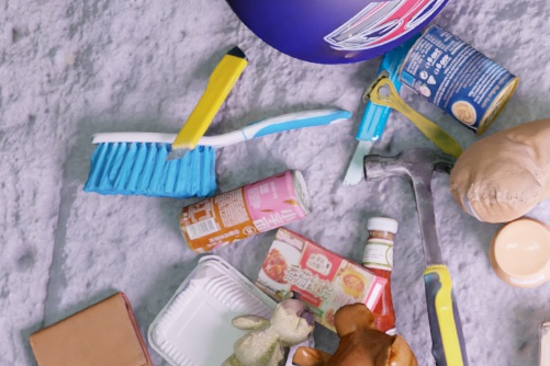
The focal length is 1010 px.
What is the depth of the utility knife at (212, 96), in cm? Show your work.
Edge pixels: (238, 47), (169, 159)
Physical span parallel to the image plane ≈ 15.1 cm
Span in the image = √((238 − 169)² + (159 − 47)²) = 132 px
Depth = focal length × physical span ÷ span in the image = 1010 × 15.1 ÷ 132 = 115.5 cm
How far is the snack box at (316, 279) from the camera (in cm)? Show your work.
Edge pixels: (255, 279), (388, 279)
Physical span parallel to the image plane ≈ 14.7 cm
Span in the image = 388 − 255 = 133 px
Depth = focal length × physical span ÷ span in the image = 1010 × 14.7 ÷ 133 = 111.6 cm
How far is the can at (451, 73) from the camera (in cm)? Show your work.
Edge pixels: (411, 46), (503, 108)
Physical span parallel to the image plane ≈ 12.0 cm
Span in the image = √((503 − 411)² + (108 − 46)²) = 111 px
Depth = focal length × physical span ÷ span in the image = 1010 × 12.0 ÷ 111 = 109.2 cm
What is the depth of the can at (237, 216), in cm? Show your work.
Edge pixels: (182, 233), (307, 190)
Physical span parallel to the image plane ≈ 15.1 cm
Span in the image = √((307 − 182)² + (233 − 190)²) = 132 px
Depth = focal length × physical span ÷ span in the image = 1010 × 15.1 ÷ 132 = 115.5 cm
